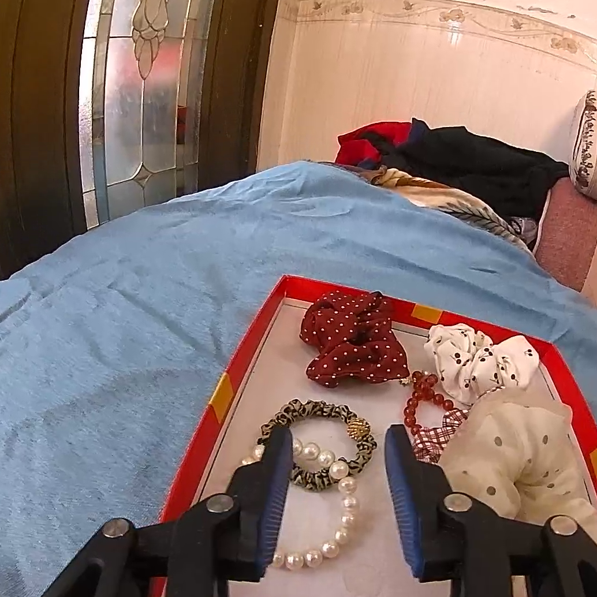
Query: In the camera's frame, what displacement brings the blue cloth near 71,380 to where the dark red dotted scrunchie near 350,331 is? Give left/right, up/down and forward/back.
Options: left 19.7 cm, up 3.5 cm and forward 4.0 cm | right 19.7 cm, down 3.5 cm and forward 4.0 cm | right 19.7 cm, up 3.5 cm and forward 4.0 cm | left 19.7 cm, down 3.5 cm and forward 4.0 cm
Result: right 19.7 cm, up 3.5 cm and forward 4.0 cm
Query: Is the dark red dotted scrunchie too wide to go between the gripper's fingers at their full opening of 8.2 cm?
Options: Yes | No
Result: No
